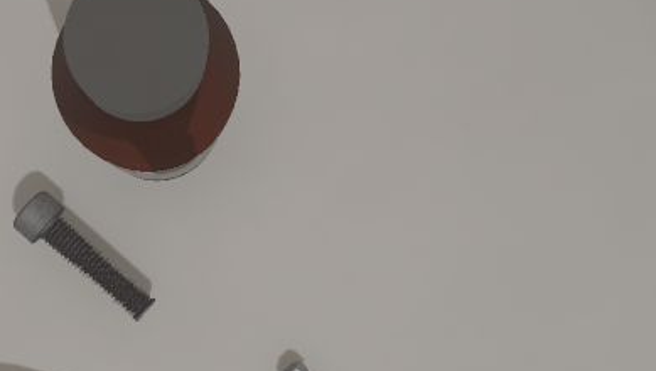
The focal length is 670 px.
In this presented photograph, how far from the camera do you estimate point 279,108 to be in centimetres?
26.6

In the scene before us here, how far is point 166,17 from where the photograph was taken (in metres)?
0.137

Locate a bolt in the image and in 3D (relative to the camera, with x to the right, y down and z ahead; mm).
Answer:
(78,250), at (-92, 23, 234)

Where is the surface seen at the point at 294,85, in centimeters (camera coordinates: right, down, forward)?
(-1.5, -3.8, 26.7)

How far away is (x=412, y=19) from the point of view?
10.92 inches

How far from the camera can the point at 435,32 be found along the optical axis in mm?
279

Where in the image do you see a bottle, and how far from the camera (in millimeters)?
(145, 71), 136 millimeters

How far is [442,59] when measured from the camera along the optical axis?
0.917 feet

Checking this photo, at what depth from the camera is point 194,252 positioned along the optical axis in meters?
0.257

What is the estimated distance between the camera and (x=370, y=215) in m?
0.272

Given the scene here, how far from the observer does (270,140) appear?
0.264 metres
